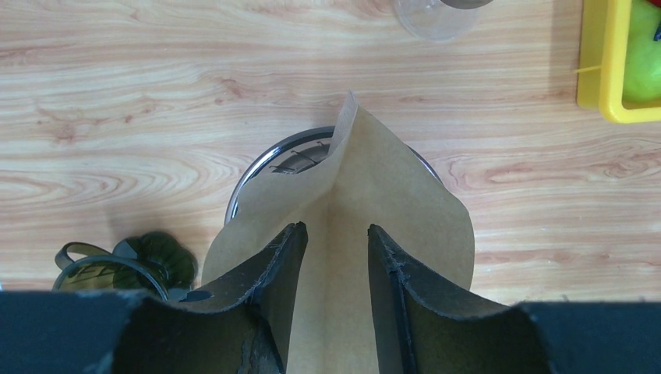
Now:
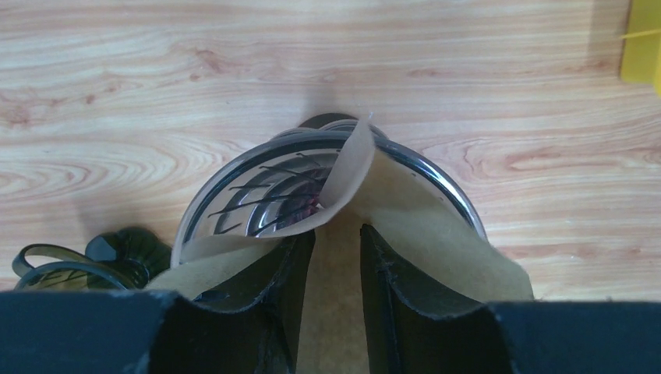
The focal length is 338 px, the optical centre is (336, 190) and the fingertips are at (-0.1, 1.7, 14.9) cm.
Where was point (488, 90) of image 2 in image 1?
[467, 114]
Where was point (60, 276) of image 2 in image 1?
[93, 271]
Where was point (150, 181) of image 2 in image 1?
[174, 190]
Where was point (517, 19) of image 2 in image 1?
[489, 57]
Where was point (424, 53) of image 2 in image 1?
[413, 83]
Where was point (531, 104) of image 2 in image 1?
[504, 126]
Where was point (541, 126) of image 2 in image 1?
[514, 145]
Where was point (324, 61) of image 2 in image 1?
[329, 89]
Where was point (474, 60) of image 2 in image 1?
[455, 89]
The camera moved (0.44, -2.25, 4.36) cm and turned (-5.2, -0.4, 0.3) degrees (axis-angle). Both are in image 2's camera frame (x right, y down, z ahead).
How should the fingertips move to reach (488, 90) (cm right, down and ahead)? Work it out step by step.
In image 1: (467, 114)
Lens distortion: small
Without the rotation = (467, 114) rotated by (5.2, 0.4, -0.3) degrees = (473, 80)
Shift in x = 473 - 488 = -15 px
Pixels from centre = 473 - 336 = 137 px
Depth = (focal length * move right - pixels from centre * move ahead) / shift = (338 * 0.44 - 137 * 4.36) / (-15) = (148.72 - 597.32) / (-15) = -448.6 / (-15) = 29.9 cm
Right of the camera = (x - centre x) * depth / focal length = (488 - 336) * 29.9 / 338 = 13.4 cm
Down from the camera = (y - centre y) * depth / focal length = (90 - 190) * 29.9 / 338 = -8.8 cm
From the fingertips = (right, down, depth) - fingertips = (13.4, -8.8, 29.9) - (-0.1, 1.7, 14.9) = (13.5, -10.5, 15.0) cm
Is that point where the fingertips would close? no
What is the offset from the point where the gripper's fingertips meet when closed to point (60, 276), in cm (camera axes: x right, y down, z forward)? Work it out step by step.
In image 1: (93, 271)
Lens distortion: small
Without the rotation = (93, 271) rotated by (5.2, 0.4, -0.3) degrees = (101, 240)
Shift in x = 101 - 60 = 41 px
Pixels from centre = 101 - 336 = -235 px
Depth = (focal length * move right - pixels from centre * move ahead) / shift = (338 * 0.44 - (-235) * 4.36) / 41 = (148.72 - (-1024.6)) / 41 = 1173.32 / 41 = 28.6 cm
Right of the camera ≈ -23.7 cm
Down from the camera ≈ 7.4 cm
From the fingertips = (right, down, depth) - fingertips = (-23.7, 7.4, 28.6) - (-0.1, 1.7, 14.9) = (-23.6, 5.7, 13.7) cm
Is that point where the fingertips would close? no
